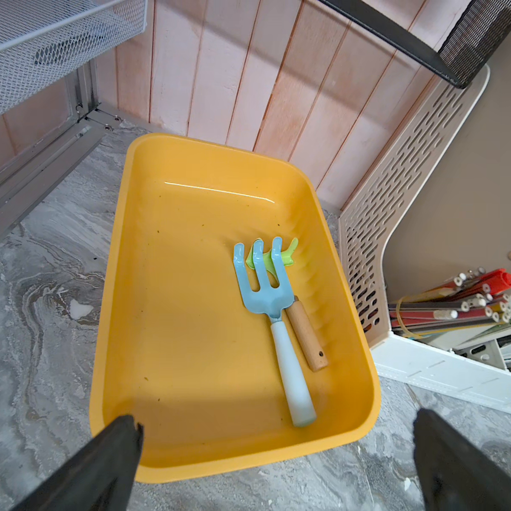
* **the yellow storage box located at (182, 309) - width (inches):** 10
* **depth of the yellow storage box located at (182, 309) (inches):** 13
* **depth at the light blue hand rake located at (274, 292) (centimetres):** 36
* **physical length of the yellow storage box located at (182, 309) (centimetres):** 35
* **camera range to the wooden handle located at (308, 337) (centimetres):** 33
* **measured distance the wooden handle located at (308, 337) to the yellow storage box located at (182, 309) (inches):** 6
